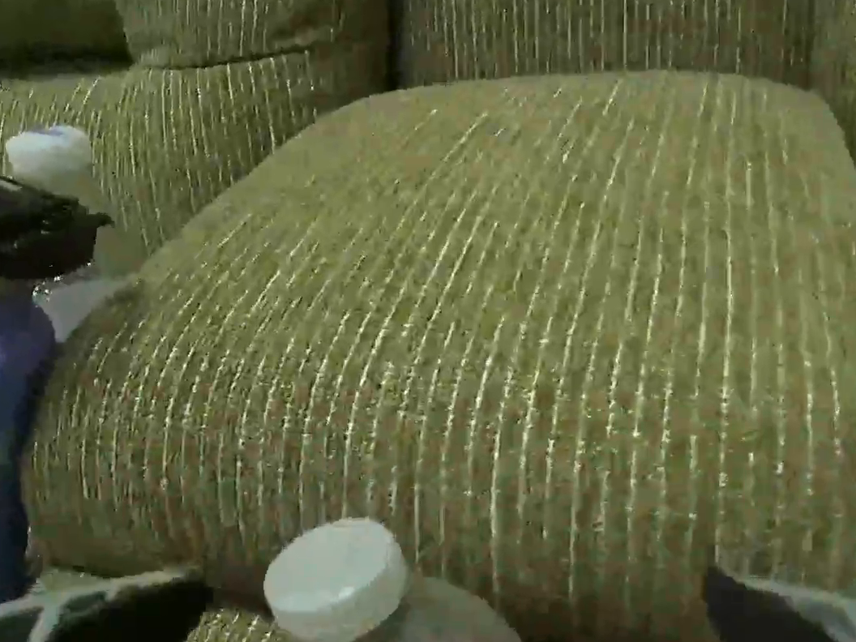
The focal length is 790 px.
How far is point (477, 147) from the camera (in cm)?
36.2
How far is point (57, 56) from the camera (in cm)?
58.8
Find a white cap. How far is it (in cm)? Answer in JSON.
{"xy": [340, 580], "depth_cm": 14.3}
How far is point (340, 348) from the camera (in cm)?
25.7
